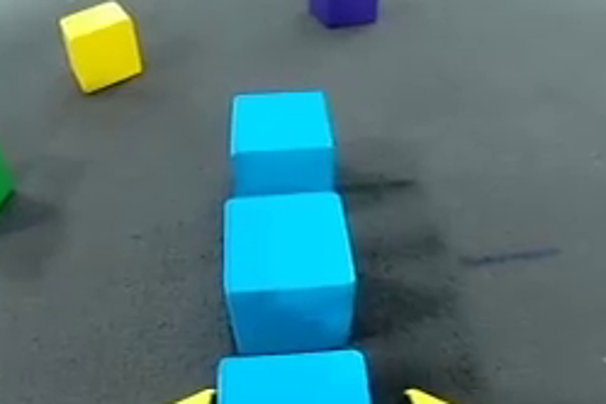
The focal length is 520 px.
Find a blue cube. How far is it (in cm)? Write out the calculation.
Pixel: (290, 278)
Edges: (224, 278), (355, 270)
Size in the image = √((355 − 224)² + (278 − 270)²) = 131 px
Actual size ≈ 3.0 cm
Distance from the camera = focal length × actual size ÷ size in the image = 520 × 3.0 ÷ 131 = 11.9 cm
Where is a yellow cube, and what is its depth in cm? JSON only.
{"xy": [101, 35], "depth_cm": 20.7}
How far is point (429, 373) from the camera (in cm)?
13.1
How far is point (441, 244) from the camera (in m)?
0.16
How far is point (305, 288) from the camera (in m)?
0.12
